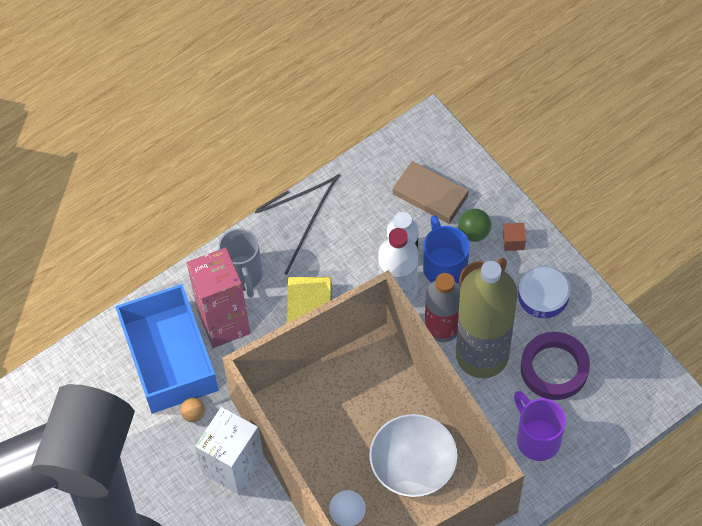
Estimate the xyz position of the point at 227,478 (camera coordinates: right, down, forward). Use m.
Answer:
(-0.193, 0.339, 2.841)

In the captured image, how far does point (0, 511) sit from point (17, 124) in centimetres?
143.9

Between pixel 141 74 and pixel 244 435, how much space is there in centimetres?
157.7

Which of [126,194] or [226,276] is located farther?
[126,194]

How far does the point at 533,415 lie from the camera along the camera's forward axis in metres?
2.904

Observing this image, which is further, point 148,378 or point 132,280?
point 132,280

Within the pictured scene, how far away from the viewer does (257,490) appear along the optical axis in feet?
9.478

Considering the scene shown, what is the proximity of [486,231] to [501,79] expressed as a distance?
1165 millimetres

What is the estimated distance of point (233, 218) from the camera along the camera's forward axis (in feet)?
13.112

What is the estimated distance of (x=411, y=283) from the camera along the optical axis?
2.959m

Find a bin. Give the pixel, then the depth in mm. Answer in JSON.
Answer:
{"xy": [167, 348], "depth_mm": 3001}

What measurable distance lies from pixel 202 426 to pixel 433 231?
49.8cm

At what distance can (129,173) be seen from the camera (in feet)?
13.302

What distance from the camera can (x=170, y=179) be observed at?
159.26 inches

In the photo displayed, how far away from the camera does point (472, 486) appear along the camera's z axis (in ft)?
9.451

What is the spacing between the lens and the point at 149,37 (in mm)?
4217

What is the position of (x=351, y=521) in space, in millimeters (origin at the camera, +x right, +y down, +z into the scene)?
(1, 403, 2818)

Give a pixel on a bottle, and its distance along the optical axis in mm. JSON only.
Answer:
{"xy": [401, 261], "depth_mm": 2892}

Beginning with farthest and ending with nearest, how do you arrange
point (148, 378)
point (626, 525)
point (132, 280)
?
point (132, 280) → point (626, 525) → point (148, 378)
